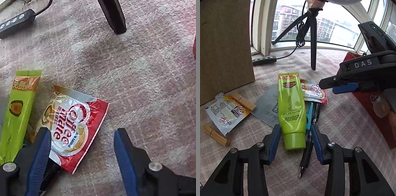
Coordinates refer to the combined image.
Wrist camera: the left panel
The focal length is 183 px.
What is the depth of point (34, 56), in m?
0.200
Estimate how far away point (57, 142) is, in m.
0.145
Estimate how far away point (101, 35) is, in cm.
17.1
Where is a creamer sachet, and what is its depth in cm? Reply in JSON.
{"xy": [72, 129], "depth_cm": 14.7}
